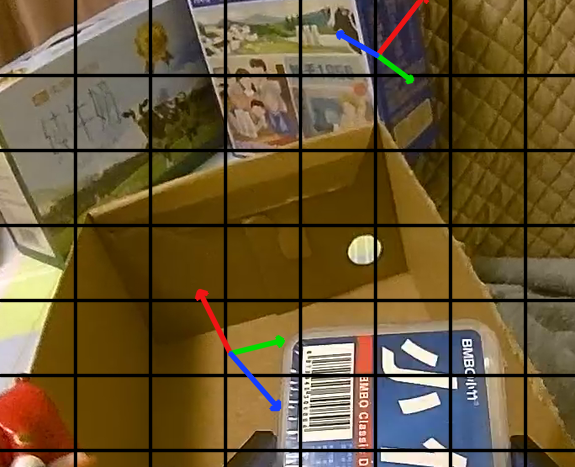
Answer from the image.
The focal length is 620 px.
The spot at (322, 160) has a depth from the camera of 42 cm.
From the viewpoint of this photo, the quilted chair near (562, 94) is 66 cm away.
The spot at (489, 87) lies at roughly 66 cm from the camera.
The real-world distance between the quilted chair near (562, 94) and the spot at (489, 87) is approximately 9 cm.
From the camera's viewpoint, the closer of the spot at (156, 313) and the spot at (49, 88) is the spot at (156, 313).
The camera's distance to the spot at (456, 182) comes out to 71 cm.
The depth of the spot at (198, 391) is 43 cm.
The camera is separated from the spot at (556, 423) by 18 cm.
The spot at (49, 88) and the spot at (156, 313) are 27 cm apart.
